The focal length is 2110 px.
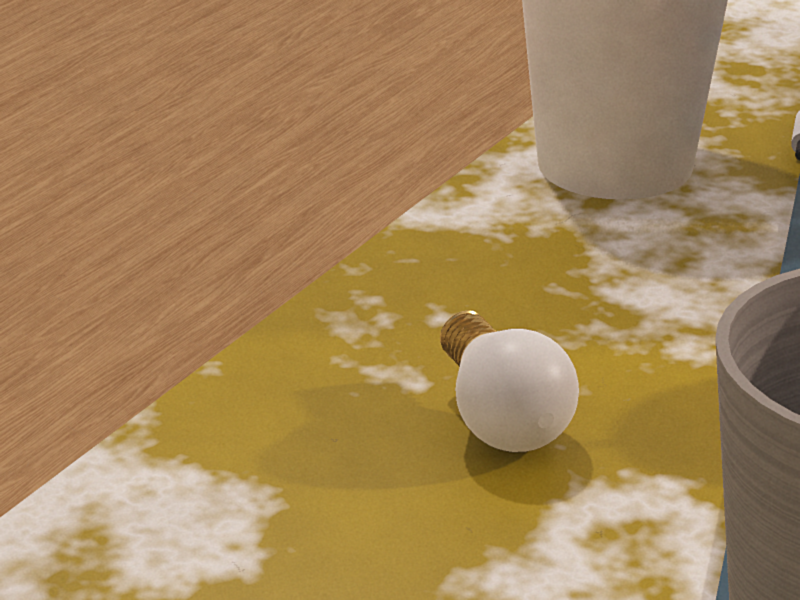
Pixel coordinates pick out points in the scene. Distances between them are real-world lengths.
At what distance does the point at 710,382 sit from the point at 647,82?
137mm

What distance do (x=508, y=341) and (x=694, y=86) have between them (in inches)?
7.52

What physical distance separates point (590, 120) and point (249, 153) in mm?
2029

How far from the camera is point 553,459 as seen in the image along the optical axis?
2.157 feet

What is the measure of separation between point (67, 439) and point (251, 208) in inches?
21.60

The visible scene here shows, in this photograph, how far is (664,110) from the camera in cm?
79.1

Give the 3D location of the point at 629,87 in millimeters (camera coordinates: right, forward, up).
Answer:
(85, 781, 79)

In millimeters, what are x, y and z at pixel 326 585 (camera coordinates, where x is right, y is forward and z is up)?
(-21, 602, -82)

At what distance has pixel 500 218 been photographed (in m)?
0.798

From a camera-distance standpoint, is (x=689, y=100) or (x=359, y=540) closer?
(x=359, y=540)

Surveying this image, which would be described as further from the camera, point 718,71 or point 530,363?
point 718,71

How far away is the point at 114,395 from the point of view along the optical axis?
228.2 cm

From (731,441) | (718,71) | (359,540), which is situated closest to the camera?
(731,441)

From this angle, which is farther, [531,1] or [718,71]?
[718,71]

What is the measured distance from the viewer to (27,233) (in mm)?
2606

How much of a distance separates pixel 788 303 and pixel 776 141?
33.8cm

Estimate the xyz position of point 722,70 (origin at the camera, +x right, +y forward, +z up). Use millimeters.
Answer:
(140, 918, 100)

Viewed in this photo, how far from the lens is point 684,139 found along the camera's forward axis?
2.646ft

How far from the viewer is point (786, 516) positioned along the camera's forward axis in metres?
0.486

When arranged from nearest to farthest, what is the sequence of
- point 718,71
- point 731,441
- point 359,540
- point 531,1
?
1. point 731,441
2. point 359,540
3. point 531,1
4. point 718,71

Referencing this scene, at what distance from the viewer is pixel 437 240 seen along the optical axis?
2.568 ft

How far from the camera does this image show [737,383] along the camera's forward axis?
1.585 ft

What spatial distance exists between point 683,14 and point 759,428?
0.318 meters
